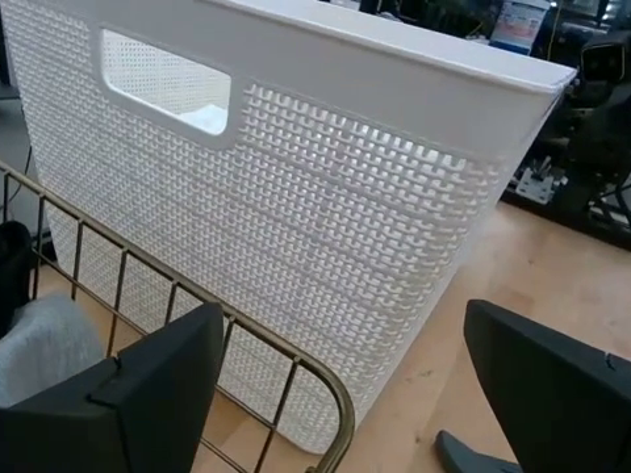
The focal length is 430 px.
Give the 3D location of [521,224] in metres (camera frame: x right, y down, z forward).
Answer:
(0.298, -0.018, 0.624)

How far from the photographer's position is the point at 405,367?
1.050 ft

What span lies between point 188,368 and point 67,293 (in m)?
0.28

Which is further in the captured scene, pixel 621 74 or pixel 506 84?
pixel 621 74

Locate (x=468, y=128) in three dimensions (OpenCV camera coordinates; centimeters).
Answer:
(4.6, -3.3, 13.0)

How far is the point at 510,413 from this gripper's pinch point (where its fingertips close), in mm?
43

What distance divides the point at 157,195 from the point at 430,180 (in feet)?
0.48

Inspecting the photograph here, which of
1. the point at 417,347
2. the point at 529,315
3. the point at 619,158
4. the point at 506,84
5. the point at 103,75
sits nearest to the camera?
the point at 506,84

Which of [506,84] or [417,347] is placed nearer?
[506,84]

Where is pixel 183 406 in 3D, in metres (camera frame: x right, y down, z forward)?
(-0.025, 0.032, 0.079)

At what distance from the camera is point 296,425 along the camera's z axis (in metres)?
0.24

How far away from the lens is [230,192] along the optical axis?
0.19 metres

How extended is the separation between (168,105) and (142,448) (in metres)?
0.36

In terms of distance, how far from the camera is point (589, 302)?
47.0 cm

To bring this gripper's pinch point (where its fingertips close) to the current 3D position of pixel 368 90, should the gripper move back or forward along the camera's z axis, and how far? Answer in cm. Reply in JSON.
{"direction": "forward", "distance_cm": 2.8}

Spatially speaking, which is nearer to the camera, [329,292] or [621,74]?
[329,292]

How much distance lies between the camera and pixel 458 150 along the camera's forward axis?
134 millimetres

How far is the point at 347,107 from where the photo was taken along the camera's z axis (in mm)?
144

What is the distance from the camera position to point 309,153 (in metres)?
0.16

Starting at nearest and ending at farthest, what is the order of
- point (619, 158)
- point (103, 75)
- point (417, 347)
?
point (103, 75) < point (417, 347) < point (619, 158)

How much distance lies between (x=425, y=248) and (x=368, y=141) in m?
0.04

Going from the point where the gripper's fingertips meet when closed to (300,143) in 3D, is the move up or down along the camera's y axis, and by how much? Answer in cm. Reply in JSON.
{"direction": "up", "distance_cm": 5.5}

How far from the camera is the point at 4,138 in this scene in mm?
2359

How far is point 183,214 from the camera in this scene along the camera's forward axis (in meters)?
0.21

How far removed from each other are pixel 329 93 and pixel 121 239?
104mm

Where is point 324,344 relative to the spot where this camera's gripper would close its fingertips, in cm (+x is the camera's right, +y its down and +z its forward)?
(-0.3, 3.1, 9.1)

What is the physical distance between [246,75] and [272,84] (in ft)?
0.04
